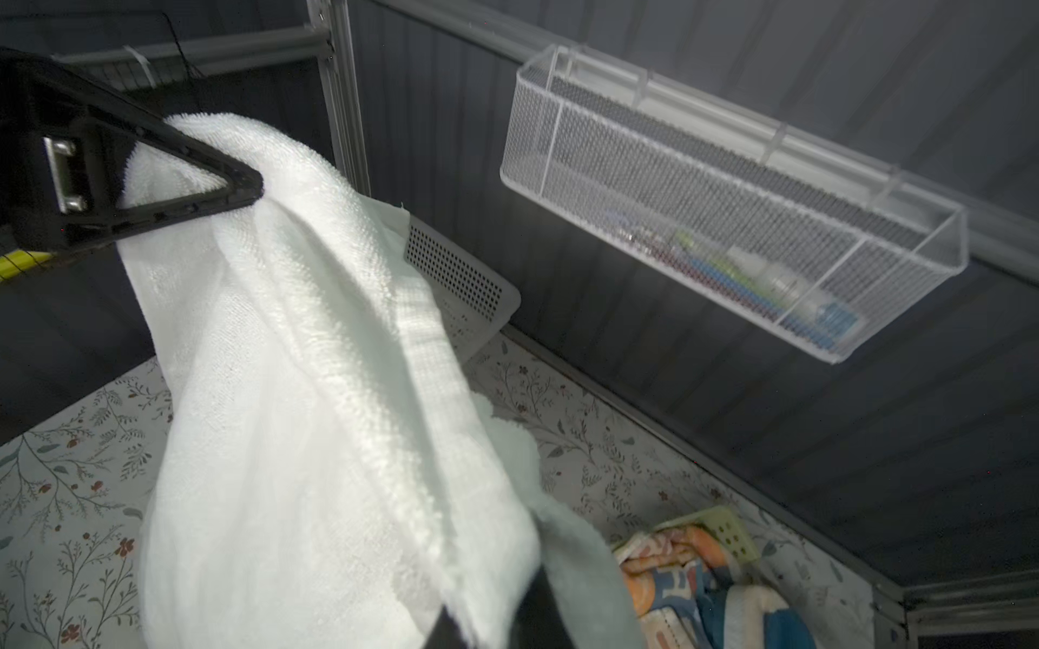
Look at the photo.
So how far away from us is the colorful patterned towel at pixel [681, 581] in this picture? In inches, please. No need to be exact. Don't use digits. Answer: Seventeen inches.
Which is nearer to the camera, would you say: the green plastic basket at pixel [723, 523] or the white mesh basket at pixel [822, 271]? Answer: The white mesh basket.
